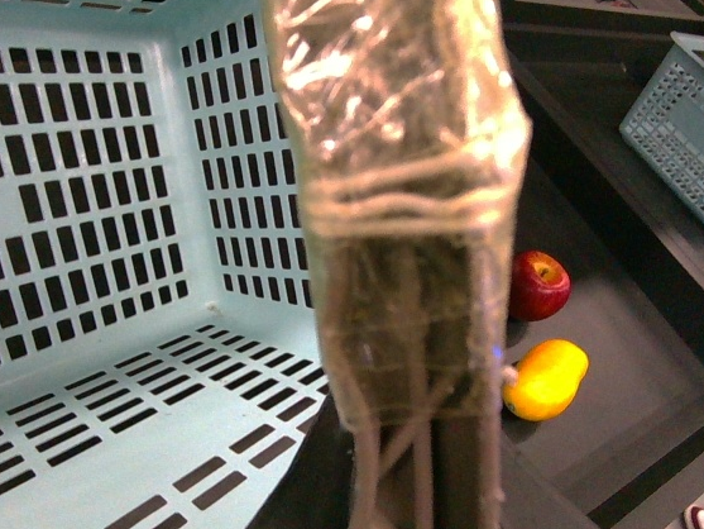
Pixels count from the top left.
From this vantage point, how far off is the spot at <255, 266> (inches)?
Somewhere near 13.1 inches.
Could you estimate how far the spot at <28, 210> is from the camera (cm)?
Roughly 27.6 centimetres.
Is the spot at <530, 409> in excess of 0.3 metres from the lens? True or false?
True.
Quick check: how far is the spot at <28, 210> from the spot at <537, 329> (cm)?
About 55.0 centimetres, straight-line.
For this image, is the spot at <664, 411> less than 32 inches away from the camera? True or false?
True.
